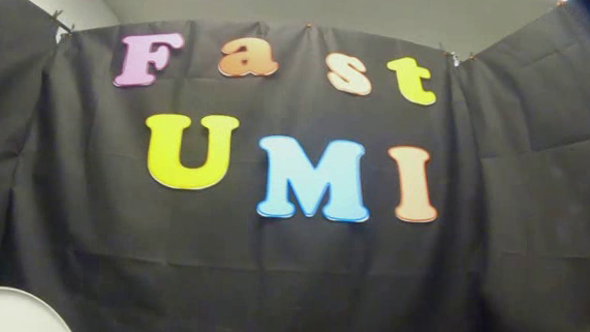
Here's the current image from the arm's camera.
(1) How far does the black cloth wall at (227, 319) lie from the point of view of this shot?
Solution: Estimated at 87.5 centimeters.
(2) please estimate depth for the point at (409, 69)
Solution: It's about 140.7 centimeters away.
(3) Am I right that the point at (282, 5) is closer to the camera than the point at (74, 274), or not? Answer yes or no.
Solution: no
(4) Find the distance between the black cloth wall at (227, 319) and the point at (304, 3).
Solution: It's about 279.4 centimeters.
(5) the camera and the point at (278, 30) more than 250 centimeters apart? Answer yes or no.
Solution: no
